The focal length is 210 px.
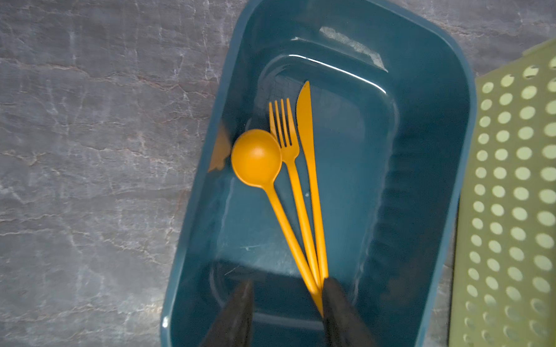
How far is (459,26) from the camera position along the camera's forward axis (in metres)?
0.208

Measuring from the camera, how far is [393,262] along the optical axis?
0.164 meters

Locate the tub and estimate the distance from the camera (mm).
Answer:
(434,150), 158 mm

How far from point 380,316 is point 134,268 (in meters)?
0.199

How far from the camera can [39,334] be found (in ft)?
0.554

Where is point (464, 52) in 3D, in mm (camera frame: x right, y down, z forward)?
(191, -116, 209)

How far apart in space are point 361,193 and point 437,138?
0.234 feet

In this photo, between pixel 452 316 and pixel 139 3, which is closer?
pixel 139 3

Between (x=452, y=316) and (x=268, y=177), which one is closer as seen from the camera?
(x=268, y=177)

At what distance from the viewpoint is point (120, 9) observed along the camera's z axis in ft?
0.554

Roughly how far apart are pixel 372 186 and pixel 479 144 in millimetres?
107

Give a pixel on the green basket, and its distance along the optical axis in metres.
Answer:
(518, 196), 0.161 metres

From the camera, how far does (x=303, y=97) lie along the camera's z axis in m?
0.184

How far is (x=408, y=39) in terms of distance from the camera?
0.453 ft

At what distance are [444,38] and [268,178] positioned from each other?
0.147 meters

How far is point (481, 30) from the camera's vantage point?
0.212 meters

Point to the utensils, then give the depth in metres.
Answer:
(291, 169), 0.182 metres

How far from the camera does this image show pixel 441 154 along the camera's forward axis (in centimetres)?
15.2

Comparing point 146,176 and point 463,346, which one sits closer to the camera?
point 146,176

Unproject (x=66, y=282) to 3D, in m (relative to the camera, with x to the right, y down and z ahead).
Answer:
(-0.166, 0.080, 0.170)
